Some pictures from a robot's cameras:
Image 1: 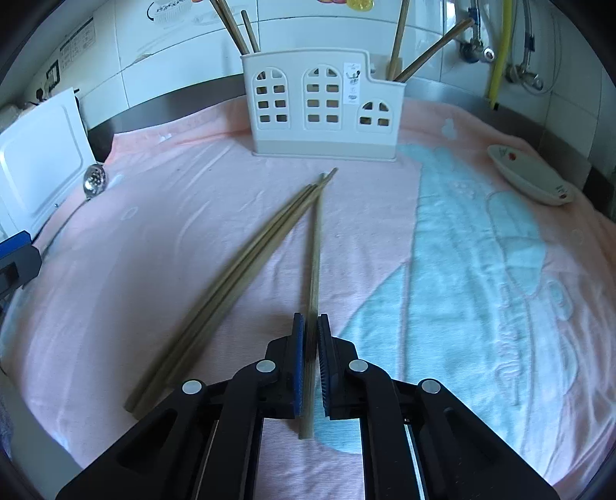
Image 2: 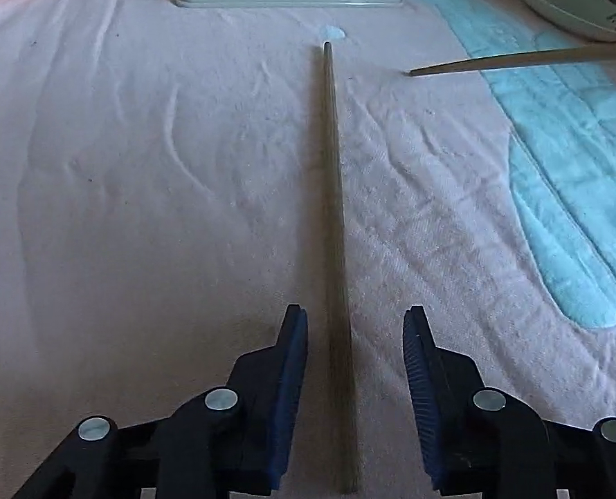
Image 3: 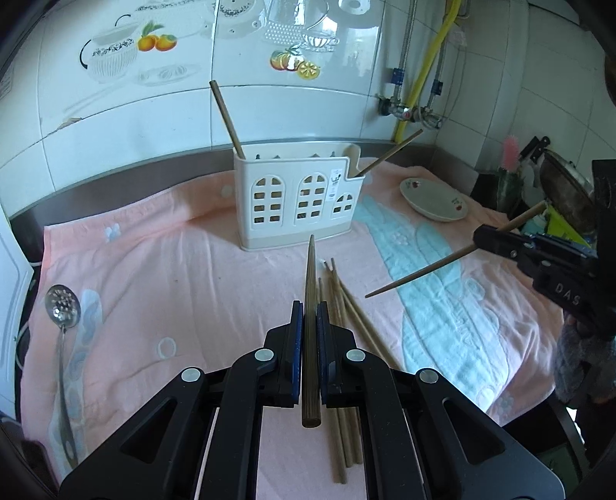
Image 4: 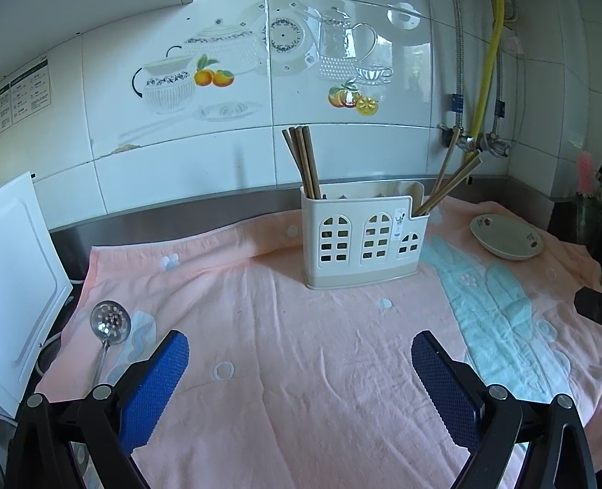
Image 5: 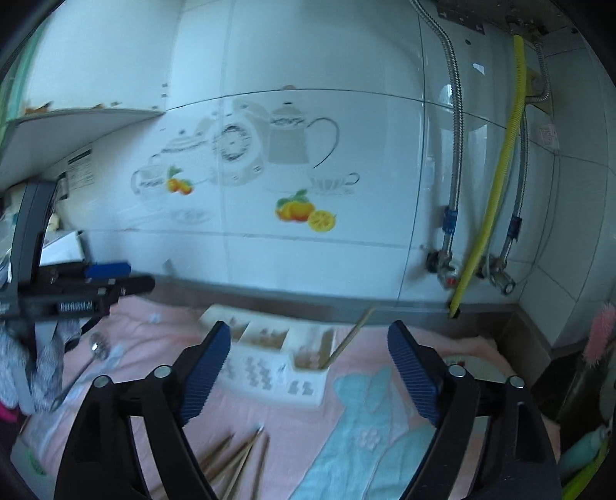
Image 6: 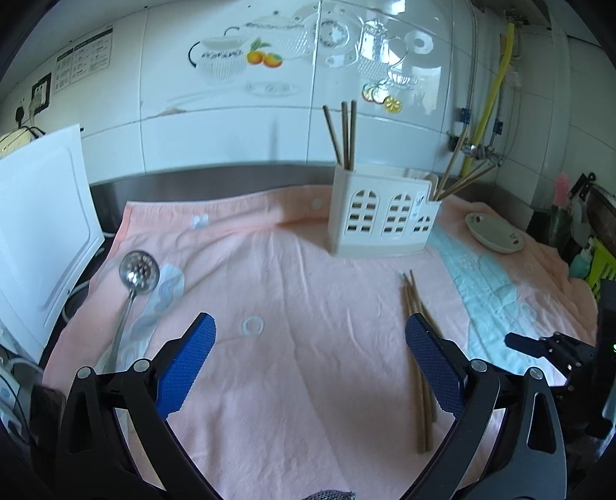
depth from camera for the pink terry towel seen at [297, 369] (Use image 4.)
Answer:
29 centimeters
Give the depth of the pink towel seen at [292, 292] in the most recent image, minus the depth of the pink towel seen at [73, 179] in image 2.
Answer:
15 centimeters
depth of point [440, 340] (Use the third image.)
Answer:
27 centimeters
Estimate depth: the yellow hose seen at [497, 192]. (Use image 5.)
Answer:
26 centimeters
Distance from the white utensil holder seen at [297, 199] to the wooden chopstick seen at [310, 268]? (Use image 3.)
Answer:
18 centimeters
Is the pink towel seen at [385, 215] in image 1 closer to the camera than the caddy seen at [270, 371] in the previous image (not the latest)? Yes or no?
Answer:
Yes
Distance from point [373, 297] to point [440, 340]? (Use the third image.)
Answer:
11 centimeters
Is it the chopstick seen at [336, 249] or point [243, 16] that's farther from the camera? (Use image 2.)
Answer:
Point [243, 16]
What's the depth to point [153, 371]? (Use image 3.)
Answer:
19 centimeters
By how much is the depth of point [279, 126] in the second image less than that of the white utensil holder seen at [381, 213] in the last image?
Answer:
16 centimeters
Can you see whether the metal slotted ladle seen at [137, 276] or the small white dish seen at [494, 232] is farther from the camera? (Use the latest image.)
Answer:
The small white dish
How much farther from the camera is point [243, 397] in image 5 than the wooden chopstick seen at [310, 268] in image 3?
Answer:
19 centimeters
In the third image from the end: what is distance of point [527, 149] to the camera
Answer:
53 centimeters
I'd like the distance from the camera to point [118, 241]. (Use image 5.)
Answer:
46 centimeters
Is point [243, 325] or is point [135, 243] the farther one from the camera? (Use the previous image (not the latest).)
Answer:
Point [135, 243]
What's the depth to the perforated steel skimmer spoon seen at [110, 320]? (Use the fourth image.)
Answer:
31 centimeters
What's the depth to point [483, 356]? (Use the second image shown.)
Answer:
13 centimeters
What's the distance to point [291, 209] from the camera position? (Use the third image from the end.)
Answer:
49 centimeters
